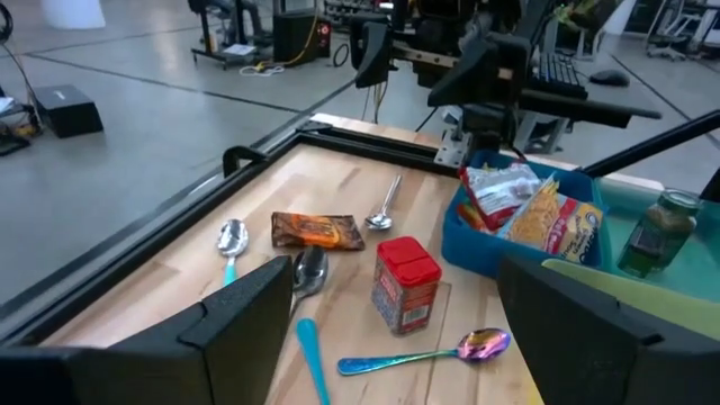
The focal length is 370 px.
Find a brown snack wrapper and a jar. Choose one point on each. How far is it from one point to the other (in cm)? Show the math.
Brown snack wrapper: pixel (329, 231), depth ≈ 50.5 cm
Jar: pixel (660, 234), depth ≈ 45.7 cm
Offset in the image plane ≈ 42.5 cm
Depth offset = 50.5 − 45.7 = 4.8 cm
Straight-line distance = √(offset in the image plane² + depth offset²) = √(42.5² + 4.8²) = 42.8 cm
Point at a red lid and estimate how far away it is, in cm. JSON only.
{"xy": [413, 268], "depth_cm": 35.5}
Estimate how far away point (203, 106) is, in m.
3.38
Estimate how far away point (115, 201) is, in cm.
207.4
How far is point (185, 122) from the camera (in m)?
3.06
